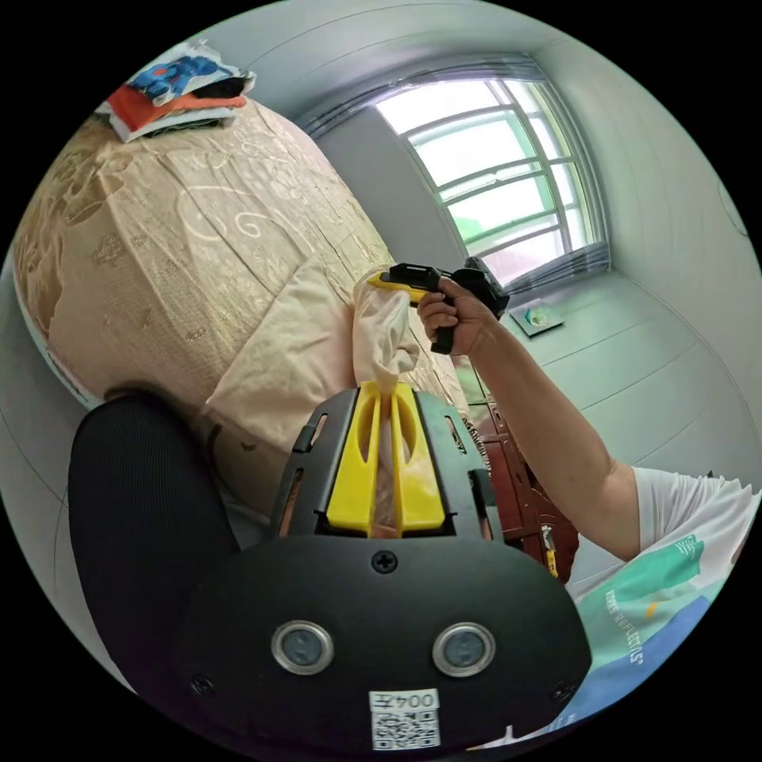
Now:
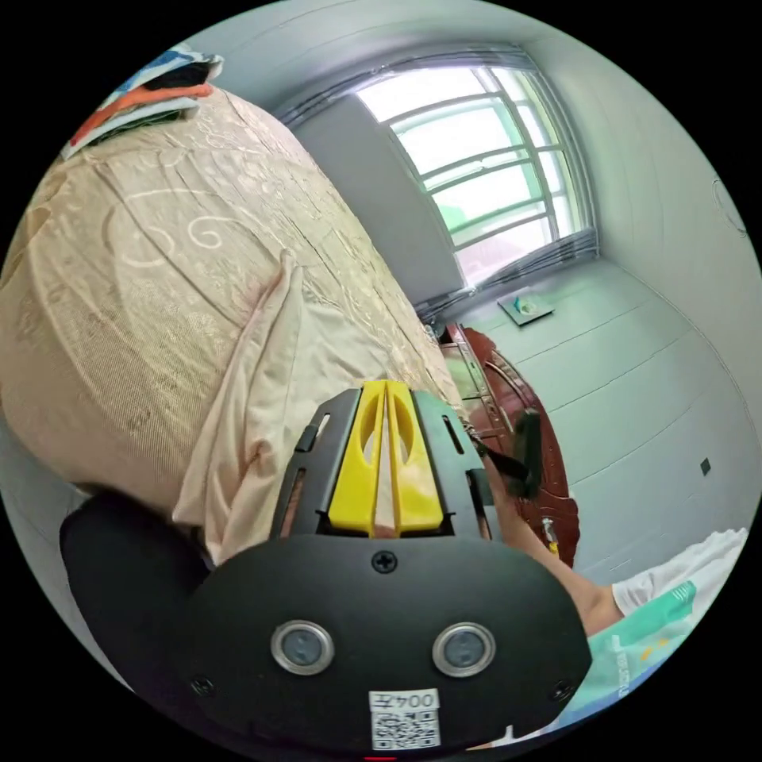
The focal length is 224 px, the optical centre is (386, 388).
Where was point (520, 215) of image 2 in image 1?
[533, 227]
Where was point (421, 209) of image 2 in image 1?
[437, 220]
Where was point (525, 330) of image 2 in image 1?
[534, 341]
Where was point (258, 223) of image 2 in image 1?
[288, 223]
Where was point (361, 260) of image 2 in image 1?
[376, 264]
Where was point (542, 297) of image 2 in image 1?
[553, 309]
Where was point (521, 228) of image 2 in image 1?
[534, 241]
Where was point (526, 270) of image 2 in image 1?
[538, 282]
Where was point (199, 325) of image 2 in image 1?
[245, 286]
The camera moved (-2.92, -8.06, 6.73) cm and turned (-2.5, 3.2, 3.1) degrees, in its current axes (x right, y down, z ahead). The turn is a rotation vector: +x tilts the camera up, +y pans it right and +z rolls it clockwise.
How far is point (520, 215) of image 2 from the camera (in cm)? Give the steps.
Match in image 1: (533, 227)
Lens distortion: too large to triangulate
Estimated depth ≈ 218.7 cm
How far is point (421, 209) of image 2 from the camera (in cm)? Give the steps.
Match in image 1: (437, 220)
Lens distortion: too large to triangulate
Estimated depth ≈ 210.4 cm
